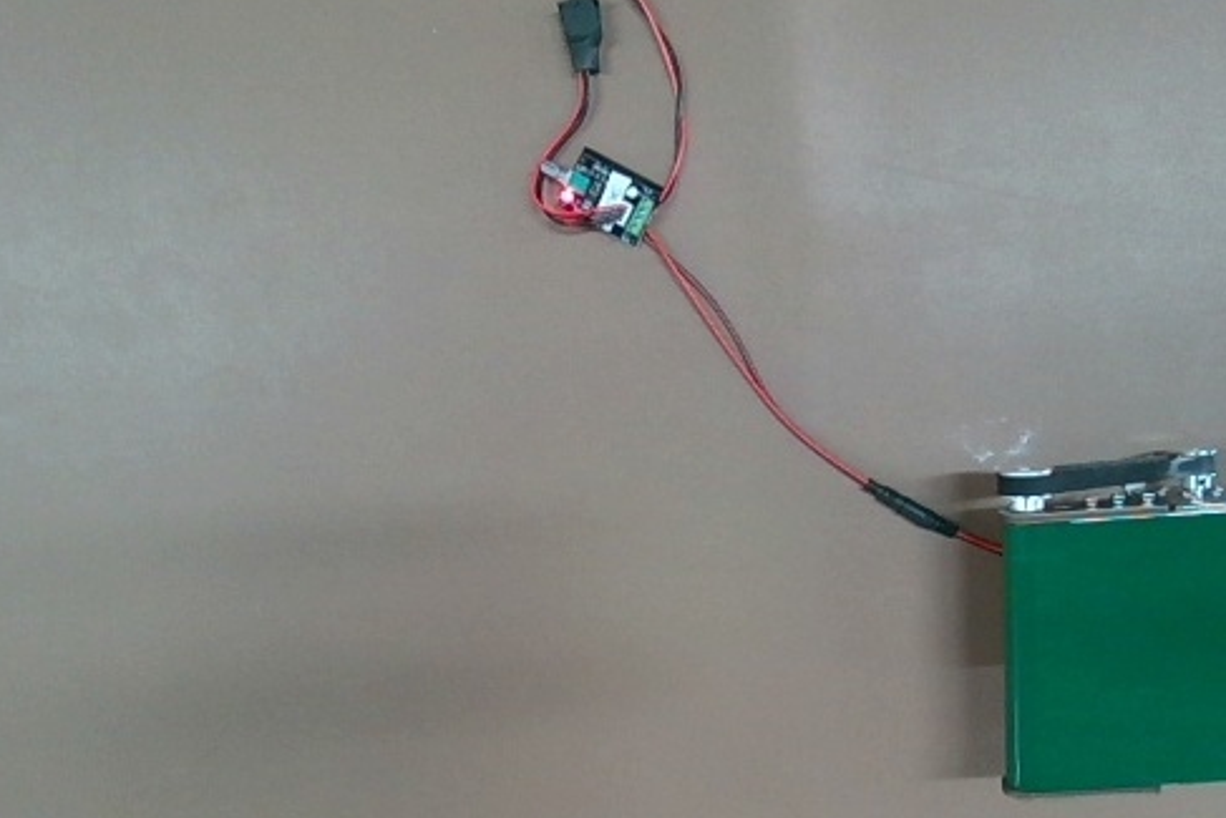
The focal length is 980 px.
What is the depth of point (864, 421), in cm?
56.0
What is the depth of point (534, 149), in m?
0.537
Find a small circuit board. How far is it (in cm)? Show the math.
Location: (597, 184)
Edges: (567, 173), (648, 217)
Size in pixels = sqrt((648 - 567)**2 + (217 - 173)**2) = 92 px
Physical size ~ 5.0 cm
Depth = focal length * physical size / size in pixels = 980 * 5.0 / 92 = 53.3 cm
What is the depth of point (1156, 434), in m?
0.553
